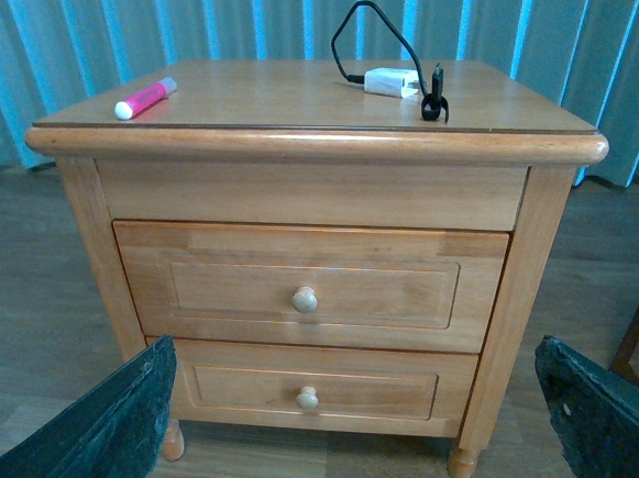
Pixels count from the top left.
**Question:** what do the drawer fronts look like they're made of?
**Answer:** They look like light-coloured wood with a glossy finish.

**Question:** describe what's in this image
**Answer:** A light wooden cabinet with two knobbed drawers has a pink cylindrical item and a white device with a black cable or strap on top, with dark gripper fingers at the lower edges and a blue curtain-like backdrop behind.

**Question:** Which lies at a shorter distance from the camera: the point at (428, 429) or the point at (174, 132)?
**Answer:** the point at (174, 132)

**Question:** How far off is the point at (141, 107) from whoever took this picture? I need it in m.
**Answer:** 0.391 meters

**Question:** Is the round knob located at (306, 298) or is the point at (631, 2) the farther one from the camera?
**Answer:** the point at (631, 2)

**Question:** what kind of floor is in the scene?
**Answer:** It's a greyish wood-look plank floor.

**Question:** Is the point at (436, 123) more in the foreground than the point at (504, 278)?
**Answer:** yes

